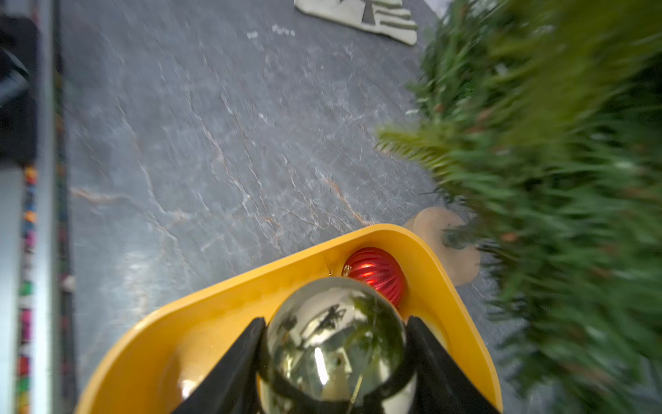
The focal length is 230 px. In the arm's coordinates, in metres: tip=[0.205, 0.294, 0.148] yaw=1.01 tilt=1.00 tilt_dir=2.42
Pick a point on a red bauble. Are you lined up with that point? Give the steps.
Red bauble: pixel (376, 274)
Spot straight below the gripper: (334, 333)
Gap right in the picture ≈ 0.057 m
Gap up in the picture ≈ 0.045 m
Picture right, in the arm's axes = (cos(yaw), sin(yaw)) = (cos(1.01), sin(1.01)) = (0.532, 0.847)
Picture up, in the arm's axes = (-sin(yaw), cos(yaw)) = (-0.847, 0.532)
Move = gap right * picture right + gap up * picture up = 0.057 * (0.532, 0.847) + 0.045 * (-0.847, 0.532) = (-0.008, 0.072) m
Goal = tip + move = (0.205, 0.294) + (-0.008, 0.072) = (0.197, 0.366) m
Length of the move = sqrt((-0.008)^2 + 0.072^2) = 0.072 m
Lined up (within 0.02 m)? 0.072 >= 0.02, so no
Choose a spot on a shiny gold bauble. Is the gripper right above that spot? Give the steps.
Shiny gold bauble: pixel (336, 344)
Spot straight below the gripper: (334, 333)
Gap right in the picture ≈ -0.006 m
Gap up in the picture ≈ -0.003 m
Picture right, in the arm's axes = (cos(yaw), sin(yaw)) = (cos(1.01), sin(1.01)) = (0.532, 0.847)
Picture up, in the arm's axes = (-sin(yaw), cos(yaw)) = (-0.847, 0.532)
Move = gap right * picture right + gap up * picture up = -0.006 * (0.532, 0.847) + (-0.003) * (-0.847, 0.532) = (-0.001, -0.007) m
Goal = tip + move = (0.205, 0.294) + (-0.001, -0.007) = (0.204, 0.287) m
Length of the move = sqrt((-0.001)^2 + (-0.007)^2) = 0.007 m
Lined up (within 0.02 m)? 0.007 < 0.02, so yes
